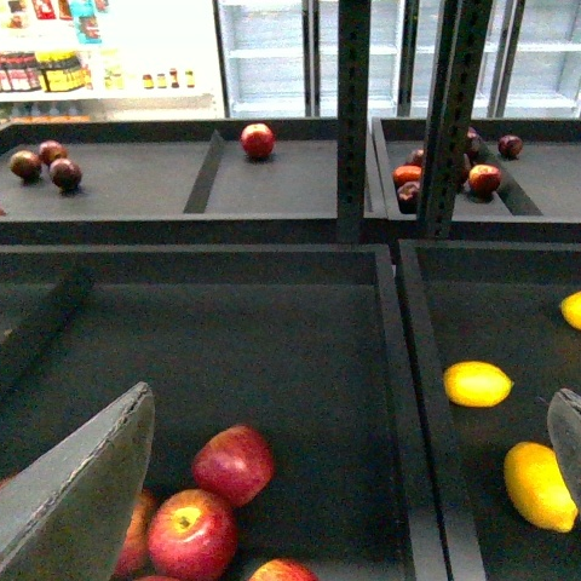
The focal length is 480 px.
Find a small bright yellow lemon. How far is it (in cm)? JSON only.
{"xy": [477, 384], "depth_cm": 60.3}
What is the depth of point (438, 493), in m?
0.463
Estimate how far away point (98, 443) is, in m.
0.078
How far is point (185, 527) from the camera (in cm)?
42.7
